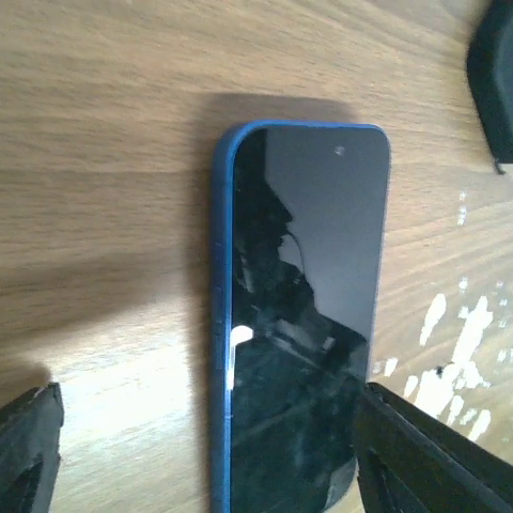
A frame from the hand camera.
Depth-wise, along the approach, the black phone case seen at (506, 59) lies in front of the fingers by 5 inches.
Aligning the TCP with the black phone case seen at (506, 59) requires a shift to the right.
